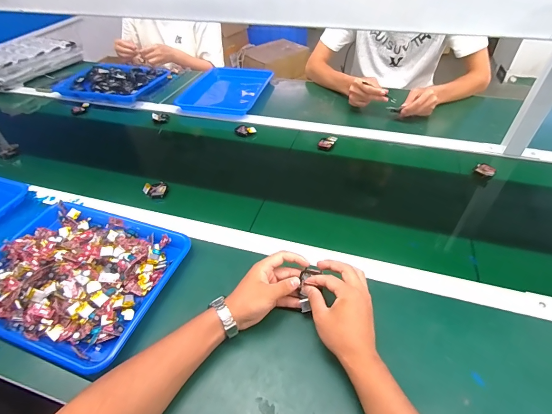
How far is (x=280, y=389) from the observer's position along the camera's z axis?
405mm

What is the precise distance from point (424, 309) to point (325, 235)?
241 mm

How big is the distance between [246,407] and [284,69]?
245.4cm

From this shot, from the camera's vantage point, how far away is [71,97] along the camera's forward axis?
1.038 m

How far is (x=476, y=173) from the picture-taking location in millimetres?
695

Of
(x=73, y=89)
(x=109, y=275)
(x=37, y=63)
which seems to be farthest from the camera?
(x=37, y=63)

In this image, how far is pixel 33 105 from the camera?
1.163 m

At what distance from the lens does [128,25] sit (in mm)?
1197

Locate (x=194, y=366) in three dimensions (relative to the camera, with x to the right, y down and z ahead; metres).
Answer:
(-0.106, 0.208, 0.404)

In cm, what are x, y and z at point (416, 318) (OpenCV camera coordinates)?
(21.1, 16.7, 46.4)

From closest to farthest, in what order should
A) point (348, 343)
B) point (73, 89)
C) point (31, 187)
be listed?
1. point (348, 343)
2. point (31, 187)
3. point (73, 89)

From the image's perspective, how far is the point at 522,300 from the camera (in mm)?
470

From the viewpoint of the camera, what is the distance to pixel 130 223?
599mm

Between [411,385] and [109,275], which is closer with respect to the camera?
[411,385]

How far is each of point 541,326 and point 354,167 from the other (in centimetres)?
76.9

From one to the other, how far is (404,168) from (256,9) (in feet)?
2.670

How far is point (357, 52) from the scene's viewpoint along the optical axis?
40.79 inches

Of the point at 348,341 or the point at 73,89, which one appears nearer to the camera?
the point at 348,341

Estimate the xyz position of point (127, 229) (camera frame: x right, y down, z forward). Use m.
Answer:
(-0.281, 0.043, 0.591)

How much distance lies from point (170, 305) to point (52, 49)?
3.923ft

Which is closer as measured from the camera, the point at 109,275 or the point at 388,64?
the point at 109,275

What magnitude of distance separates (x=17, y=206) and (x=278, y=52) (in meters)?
2.242

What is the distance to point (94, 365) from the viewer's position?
411 mm
